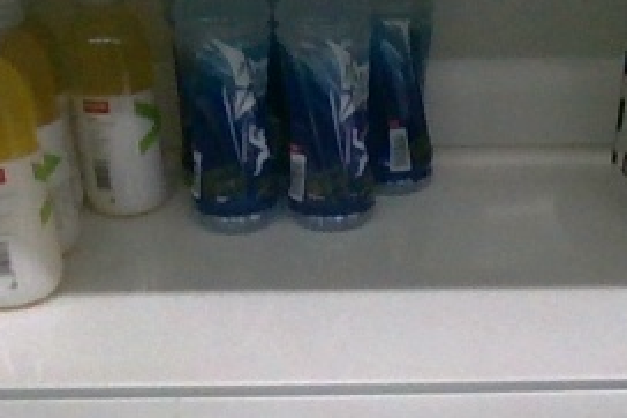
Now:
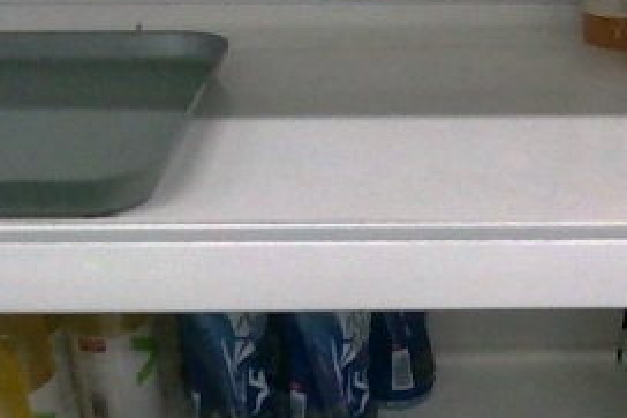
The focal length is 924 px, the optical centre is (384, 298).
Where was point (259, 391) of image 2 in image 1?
[259, 152]
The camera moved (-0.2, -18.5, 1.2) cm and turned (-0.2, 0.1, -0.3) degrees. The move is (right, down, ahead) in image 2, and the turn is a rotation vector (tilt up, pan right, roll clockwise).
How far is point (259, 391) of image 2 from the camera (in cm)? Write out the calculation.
In image 1: (259, 152)
Lens distortion: small
Without the rotation = (259, 152) rotated by (0.2, -0.1, 0.3) degrees = (258, 148)
Parallax in y = 148 − 391 = -243 px
Pixels from centre = 148 − 298 = -150 px
Depth = (focal length × move down − pixels from centre × move ahead) / parallax = (924 × (-18.5) − (-150) × 1.2) / (-243) = (-17094 − (-180)) / (-243) = -16914 / (-243) = 69.6 cm
